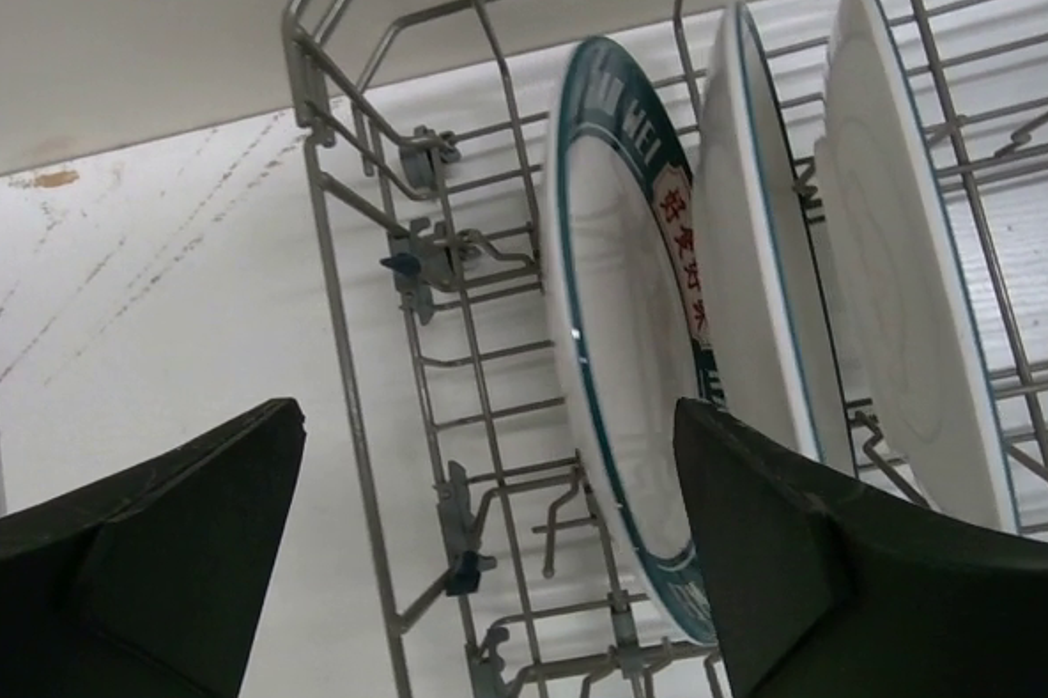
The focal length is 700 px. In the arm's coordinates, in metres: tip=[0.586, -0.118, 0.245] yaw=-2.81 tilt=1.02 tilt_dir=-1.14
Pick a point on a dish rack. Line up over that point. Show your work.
Dish rack: at (455, 266)
Where the gripper would land: (560, 417)
Error right in the image ≈ -0.053 m
Error up in the image ≈ 0.080 m
Image right, in the arm's axes = (cos(yaw), sin(yaw)) = (cos(-2.81), sin(-2.81)) = (-0.946, -0.326)
Image up, in the arm's axes = (-sin(yaw), cos(yaw)) = (0.326, -0.946)
Move = error right × image right + error up × image up = -0.053 × (-0.946, -0.326) + 0.080 × (0.326, -0.946) = (0.076, -0.058) m
New position = tip + move = (0.586, -0.118) + (0.076, -0.058) = (0.662, -0.176) m
Distance to move = √(0.076² + (-0.058)²) = 0.096 m
Lined up before moving (within 0.02 m)? 0.096 ≥ 0.02, so no
